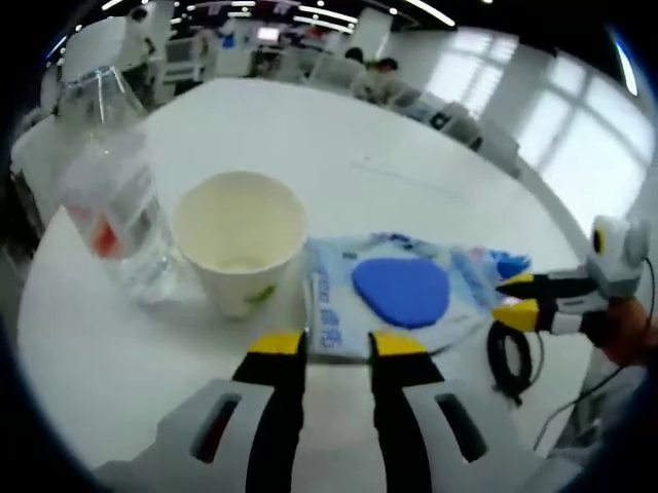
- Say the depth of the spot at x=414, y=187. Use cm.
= 35.8
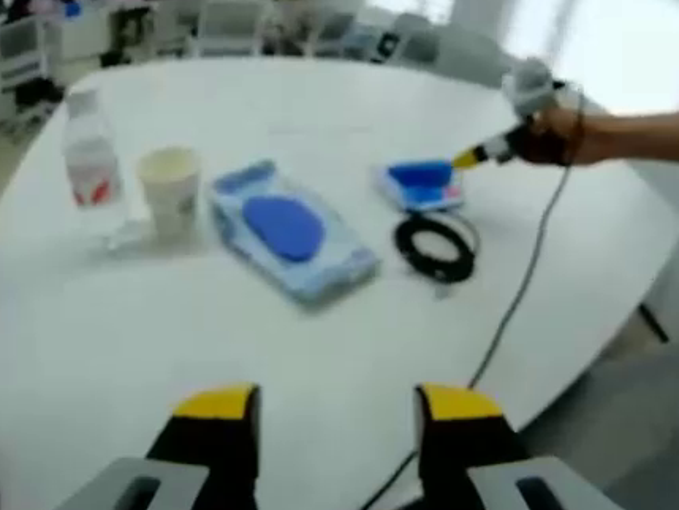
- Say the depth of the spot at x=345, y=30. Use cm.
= 241.9
